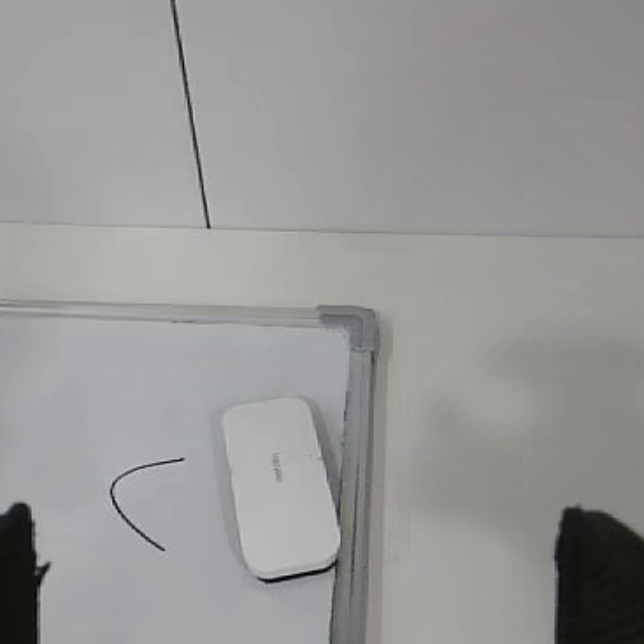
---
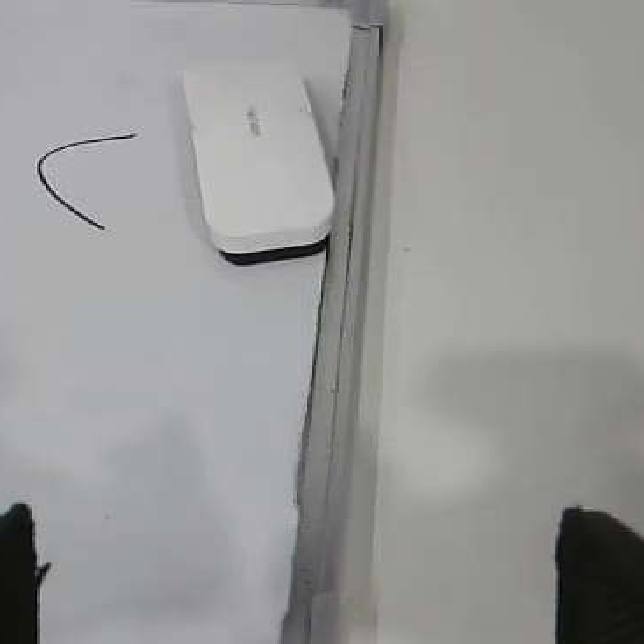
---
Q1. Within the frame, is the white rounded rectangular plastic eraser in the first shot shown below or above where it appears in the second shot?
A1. below

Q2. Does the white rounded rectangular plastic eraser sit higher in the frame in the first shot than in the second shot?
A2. no

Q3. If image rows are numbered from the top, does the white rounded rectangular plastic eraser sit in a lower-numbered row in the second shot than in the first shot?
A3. yes

